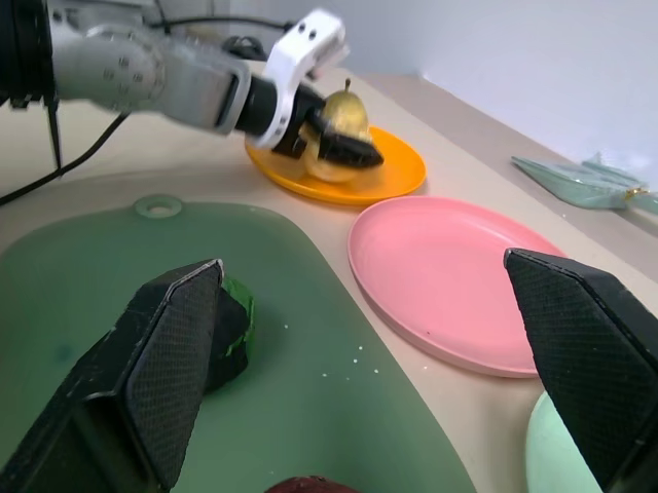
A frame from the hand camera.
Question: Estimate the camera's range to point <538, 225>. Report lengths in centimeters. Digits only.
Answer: 42.0

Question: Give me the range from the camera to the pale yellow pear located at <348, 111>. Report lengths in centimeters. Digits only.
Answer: 36.1

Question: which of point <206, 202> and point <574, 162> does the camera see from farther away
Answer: point <574, 162>

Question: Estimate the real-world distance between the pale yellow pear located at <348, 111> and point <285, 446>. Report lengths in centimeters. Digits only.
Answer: 27.6

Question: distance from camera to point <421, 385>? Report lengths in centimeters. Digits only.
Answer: 23.6

